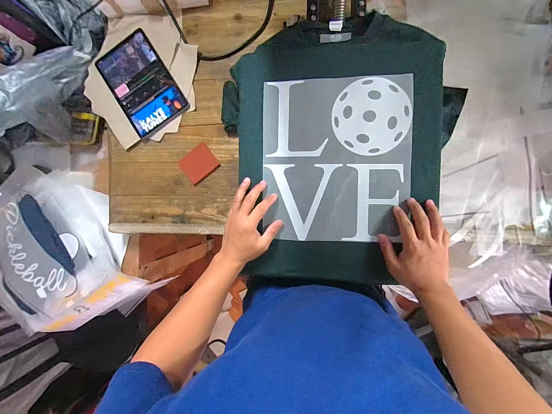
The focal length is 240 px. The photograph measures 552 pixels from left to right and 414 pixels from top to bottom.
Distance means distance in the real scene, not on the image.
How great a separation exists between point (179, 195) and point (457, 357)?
0.651 meters

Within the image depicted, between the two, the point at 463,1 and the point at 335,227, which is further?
the point at 463,1

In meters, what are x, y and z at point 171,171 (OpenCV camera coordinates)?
(-0.282, -0.095, 0.636)

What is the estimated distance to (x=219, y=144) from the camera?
619 millimetres

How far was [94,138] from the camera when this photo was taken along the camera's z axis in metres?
0.721

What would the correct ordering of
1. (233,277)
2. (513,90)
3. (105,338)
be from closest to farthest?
(233,277) → (513,90) → (105,338)

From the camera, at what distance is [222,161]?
0.622m

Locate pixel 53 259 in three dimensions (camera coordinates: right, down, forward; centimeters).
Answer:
(-61.4, 14.4, 64.7)

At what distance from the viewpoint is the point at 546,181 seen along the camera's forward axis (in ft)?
1.749

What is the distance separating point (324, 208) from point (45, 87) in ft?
2.470

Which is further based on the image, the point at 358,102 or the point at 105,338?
the point at 105,338

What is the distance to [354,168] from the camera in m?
0.457

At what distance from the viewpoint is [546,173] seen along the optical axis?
528mm

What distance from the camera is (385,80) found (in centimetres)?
44.9

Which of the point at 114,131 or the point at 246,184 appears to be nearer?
the point at 246,184

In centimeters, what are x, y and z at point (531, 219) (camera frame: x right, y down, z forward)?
(58.6, 2.8, 53.9)

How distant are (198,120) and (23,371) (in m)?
1.204

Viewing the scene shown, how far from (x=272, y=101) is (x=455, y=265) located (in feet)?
2.917

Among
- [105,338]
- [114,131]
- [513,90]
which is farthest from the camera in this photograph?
[105,338]

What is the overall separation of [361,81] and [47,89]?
76.4 cm

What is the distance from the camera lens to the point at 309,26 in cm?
50.8

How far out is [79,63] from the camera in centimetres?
63.9

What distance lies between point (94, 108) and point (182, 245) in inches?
22.10
